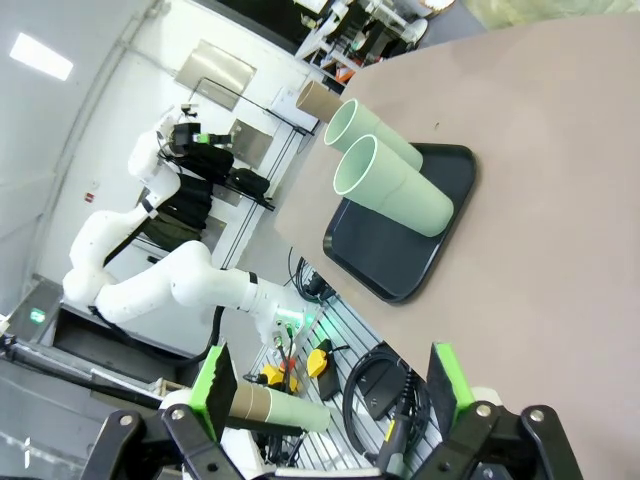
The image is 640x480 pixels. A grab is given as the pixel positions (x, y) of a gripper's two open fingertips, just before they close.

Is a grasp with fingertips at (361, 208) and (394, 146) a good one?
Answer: Yes

